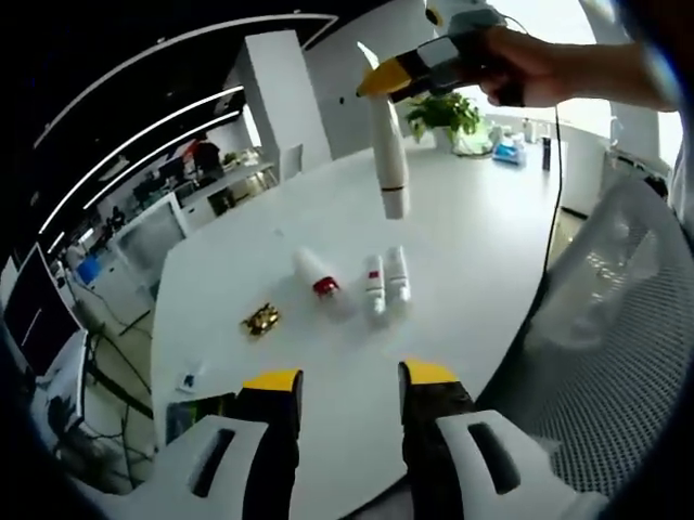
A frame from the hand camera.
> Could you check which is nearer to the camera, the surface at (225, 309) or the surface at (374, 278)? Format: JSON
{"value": "surface at (374, 278)"}
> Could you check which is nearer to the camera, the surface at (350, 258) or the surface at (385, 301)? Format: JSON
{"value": "surface at (385, 301)"}
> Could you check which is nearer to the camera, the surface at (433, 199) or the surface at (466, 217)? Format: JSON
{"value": "surface at (466, 217)"}
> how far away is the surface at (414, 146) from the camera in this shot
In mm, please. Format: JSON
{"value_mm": 1158}
